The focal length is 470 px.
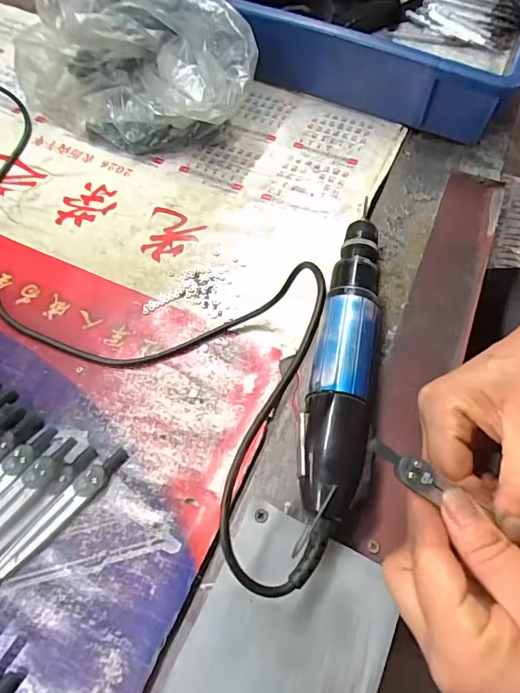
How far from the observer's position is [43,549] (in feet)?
0.930

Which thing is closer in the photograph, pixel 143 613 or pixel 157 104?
pixel 143 613

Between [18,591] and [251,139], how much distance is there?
0.386 metres

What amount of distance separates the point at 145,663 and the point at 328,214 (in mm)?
322

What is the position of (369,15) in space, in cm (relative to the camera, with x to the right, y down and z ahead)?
(11.7, -35.4, 47.2)

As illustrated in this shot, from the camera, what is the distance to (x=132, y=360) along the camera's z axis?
334mm

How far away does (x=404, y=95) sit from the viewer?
40.1 centimetres

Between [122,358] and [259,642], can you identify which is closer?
[259,642]

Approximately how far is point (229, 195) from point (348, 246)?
0.124 meters

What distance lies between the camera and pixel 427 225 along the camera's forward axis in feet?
1.249

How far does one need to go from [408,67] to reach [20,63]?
13.80 inches

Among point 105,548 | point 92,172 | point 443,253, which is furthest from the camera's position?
point 92,172

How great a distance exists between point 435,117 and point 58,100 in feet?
1.177

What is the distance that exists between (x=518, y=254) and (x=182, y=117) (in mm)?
877

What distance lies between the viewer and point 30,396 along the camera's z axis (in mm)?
327

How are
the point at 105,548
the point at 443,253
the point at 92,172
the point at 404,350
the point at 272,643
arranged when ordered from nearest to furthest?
1. the point at 272,643
2. the point at 105,548
3. the point at 404,350
4. the point at 443,253
5. the point at 92,172

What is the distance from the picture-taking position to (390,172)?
0.406m

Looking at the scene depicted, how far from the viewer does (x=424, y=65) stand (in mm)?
365

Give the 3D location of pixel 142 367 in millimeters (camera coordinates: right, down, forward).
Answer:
(-82, 13, 333)

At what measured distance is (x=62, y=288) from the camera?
361mm

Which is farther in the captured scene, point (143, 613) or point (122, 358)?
point (122, 358)

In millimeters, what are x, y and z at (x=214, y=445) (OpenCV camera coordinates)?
(-28, 62, 306)

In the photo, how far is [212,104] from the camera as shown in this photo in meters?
0.370
